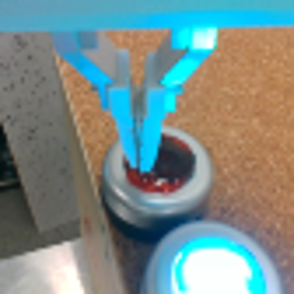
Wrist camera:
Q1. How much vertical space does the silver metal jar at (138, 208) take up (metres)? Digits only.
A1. 0.040

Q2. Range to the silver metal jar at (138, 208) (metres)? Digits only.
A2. 0.204

